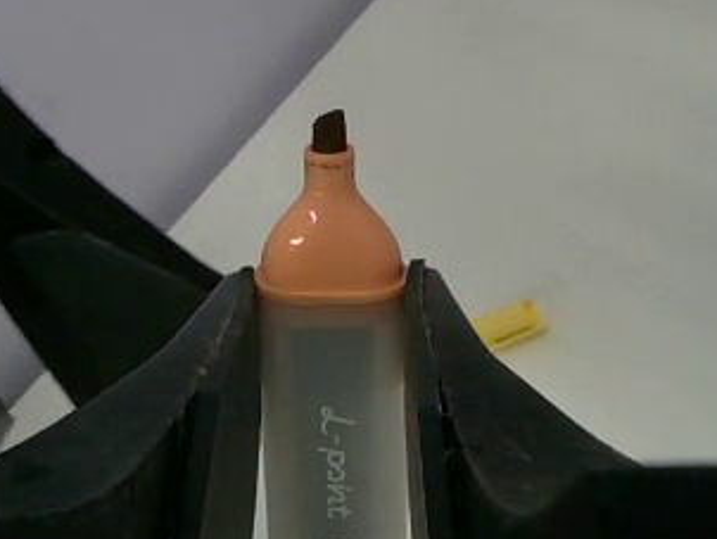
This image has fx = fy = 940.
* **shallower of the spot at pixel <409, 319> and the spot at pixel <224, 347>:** The spot at pixel <224, 347>
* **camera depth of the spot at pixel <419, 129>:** 0.603 m
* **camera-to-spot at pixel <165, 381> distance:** 0.101 m
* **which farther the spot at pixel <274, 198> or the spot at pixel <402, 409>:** The spot at pixel <274, 198>
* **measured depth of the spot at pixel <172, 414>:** 0.092 m
